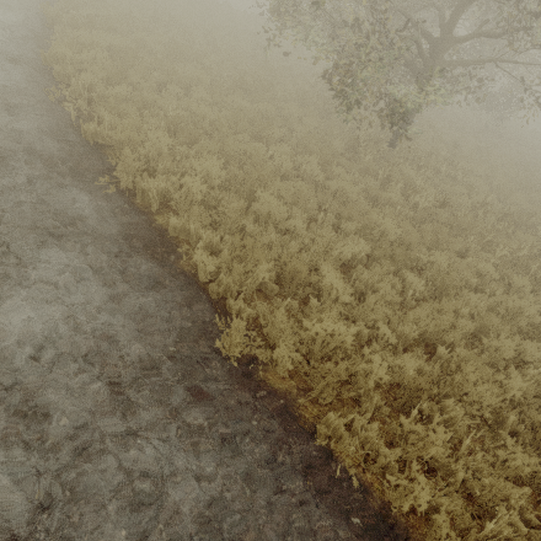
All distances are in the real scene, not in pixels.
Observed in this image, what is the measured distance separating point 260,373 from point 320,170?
20.3 feet

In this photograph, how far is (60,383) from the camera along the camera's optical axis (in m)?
3.85

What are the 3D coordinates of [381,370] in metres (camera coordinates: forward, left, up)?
(4.57, -1.32, -1.16)

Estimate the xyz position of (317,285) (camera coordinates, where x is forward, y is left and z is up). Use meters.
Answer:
(5.84, -0.72, -0.22)

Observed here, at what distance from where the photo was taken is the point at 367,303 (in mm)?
5595

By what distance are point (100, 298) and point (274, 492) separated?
286cm

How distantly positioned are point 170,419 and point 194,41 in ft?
49.6

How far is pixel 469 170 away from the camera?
1299 centimetres

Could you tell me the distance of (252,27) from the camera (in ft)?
75.6

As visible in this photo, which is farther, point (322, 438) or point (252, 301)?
point (252, 301)

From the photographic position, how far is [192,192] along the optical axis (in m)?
6.35

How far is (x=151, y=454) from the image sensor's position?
362 centimetres

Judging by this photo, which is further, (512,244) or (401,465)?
(512,244)

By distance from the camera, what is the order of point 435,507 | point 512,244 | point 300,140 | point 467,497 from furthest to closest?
point 300,140, point 512,244, point 467,497, point 435,507

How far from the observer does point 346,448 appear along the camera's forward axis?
4.11 metres

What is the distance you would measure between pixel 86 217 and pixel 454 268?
6.59 meters

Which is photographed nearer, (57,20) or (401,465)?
(401,465)

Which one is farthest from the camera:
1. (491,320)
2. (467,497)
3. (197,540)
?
(491,320)

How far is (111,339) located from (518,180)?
1701 centimetres

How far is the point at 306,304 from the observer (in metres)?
5.78

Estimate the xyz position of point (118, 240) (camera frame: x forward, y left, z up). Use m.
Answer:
(5.57, 2.08, 0.43)

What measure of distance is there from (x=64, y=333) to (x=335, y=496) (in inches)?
125

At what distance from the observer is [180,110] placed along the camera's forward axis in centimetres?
869
